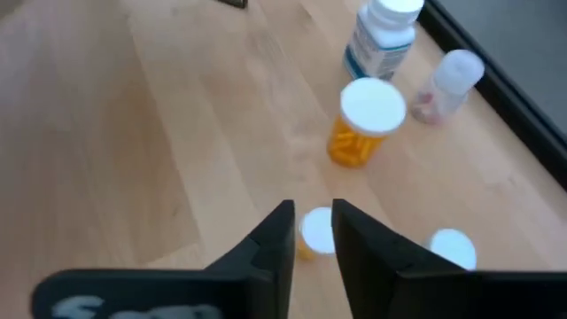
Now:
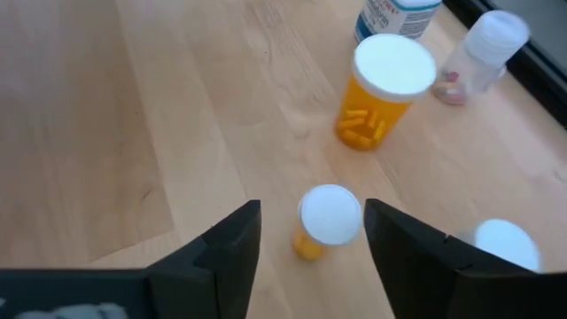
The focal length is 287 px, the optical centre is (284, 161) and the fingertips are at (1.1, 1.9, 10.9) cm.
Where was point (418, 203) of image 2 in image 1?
[398, 213]
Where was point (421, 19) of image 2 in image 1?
[397, 54]
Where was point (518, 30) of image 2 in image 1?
[476, 67]
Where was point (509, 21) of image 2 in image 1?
[469, 61]
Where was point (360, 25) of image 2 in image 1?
[347, 55]
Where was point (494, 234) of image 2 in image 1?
[445, 242]
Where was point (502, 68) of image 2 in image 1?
[466, 94]
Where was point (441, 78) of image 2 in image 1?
[418, 100]
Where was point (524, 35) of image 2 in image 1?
[480, 71]
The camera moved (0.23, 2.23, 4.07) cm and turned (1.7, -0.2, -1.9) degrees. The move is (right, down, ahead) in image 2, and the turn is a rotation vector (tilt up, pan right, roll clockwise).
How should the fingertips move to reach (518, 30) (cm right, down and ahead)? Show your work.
Match in image 1: (476, 67)
Lens distortion: small
Corrected for the turn = (476, 67) rotated by (-1.7, 0.2, 1.9) degrees = (479, 82)
Shift in y = 82 - 30 = 52 px
Pixels from centre = 82 - 161 = -79 px
Depth = (focal length * move down - pixels from centre * move ahead) / shift = (287 * 2.23 - (-79) * 4.07) / 52 = (640.01 - (-321.53)) / 52 = 961.54 / 52 = 18.5 cm
Right of the camera ~ 15.3 cm
Down from the camera ~ -8.5 cm
Offset = (right, down, depth) - fingertips = (15.3, -8.5, 18.5) - (1.1, 1.9, 10.9) = (14.2, -10.4, 7.6) cm
Is that point where the fingertips would close? no
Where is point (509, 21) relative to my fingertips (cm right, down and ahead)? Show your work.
Match in image 1: (469, 61)
Lens distortion: small
Corrected for the turn = (469, 61) rotated by (-1.7, 0.2, 1.9) degrees = (472, 76)
Shift in y = 76 - 21 = 55 px
Pixels from centre = 76 - 161 = -85 px
Depth = (focal length * move down - pixels from centre * move ahead) / shift = (287 * 2.23 - (-85) * 4.07) / 55 = (640.01 - (-345.95)) / 55 = 985.96 / 55 = 17.9 cm
Right of the camera ~ 14.3 cm
Down from the camera ~ -8.8 cm
Offset = (right, down, depth) - fingertips = (14.3, -8.8, 17.9) - (1.1, 1.9, 10.9) = (13.2, -10.7, 7.0) cm
Is that point where the fingertips would close? no
